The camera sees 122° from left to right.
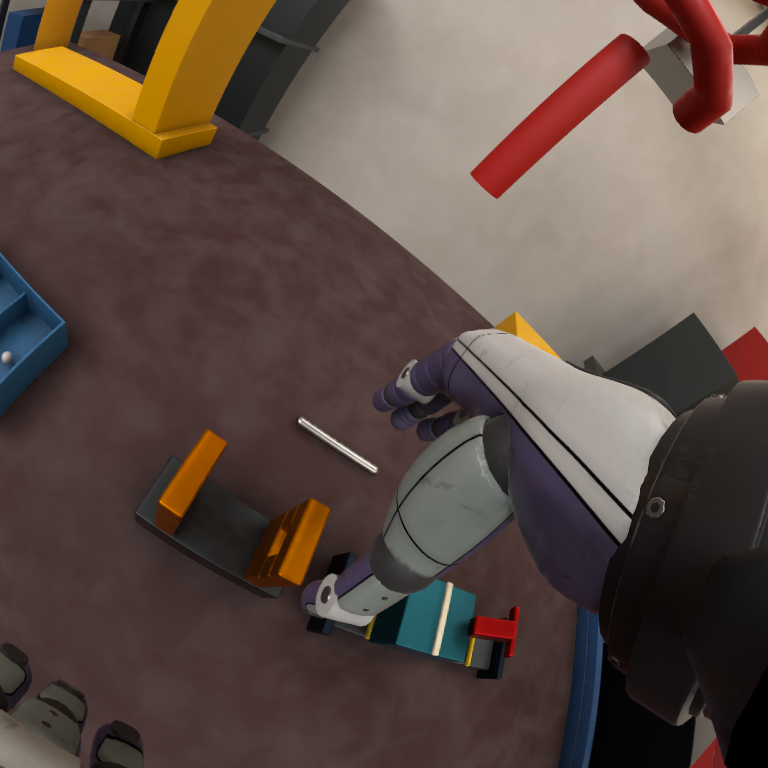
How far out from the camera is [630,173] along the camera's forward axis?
4.091 feet

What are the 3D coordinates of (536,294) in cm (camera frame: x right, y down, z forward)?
(85.0, -49.9, 184.5)

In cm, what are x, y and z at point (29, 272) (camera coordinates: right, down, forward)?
(-33.2, -10.4, 20.8)

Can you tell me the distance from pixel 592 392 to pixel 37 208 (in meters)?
0.496

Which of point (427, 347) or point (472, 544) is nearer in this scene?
point (472, 544)

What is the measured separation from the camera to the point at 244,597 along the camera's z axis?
218mm

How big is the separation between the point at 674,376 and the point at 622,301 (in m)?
0.602

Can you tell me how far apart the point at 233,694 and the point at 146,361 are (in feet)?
0.887

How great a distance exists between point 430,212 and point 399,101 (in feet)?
1.992

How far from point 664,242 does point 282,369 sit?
6.669 ft

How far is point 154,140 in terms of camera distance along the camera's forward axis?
0.353 meters

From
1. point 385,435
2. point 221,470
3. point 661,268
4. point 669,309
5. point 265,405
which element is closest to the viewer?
point 221,470

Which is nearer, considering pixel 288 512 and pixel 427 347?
pixel 288 512

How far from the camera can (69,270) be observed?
0.785ft

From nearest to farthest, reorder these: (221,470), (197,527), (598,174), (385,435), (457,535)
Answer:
(457,535) → (197,527) → (221,470) → (385,435) → (598,174)

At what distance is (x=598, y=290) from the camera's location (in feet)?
5.600

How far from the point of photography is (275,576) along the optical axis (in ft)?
0.508

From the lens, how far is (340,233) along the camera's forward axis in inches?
21.43

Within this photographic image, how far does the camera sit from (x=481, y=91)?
1224 millimetres

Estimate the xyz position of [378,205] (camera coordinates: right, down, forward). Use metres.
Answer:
(-0.029, -0.946, 1.750)

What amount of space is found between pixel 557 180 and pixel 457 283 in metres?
0.800

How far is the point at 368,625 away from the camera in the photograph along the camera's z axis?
0.243 metres

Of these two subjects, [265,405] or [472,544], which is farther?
[265,405]
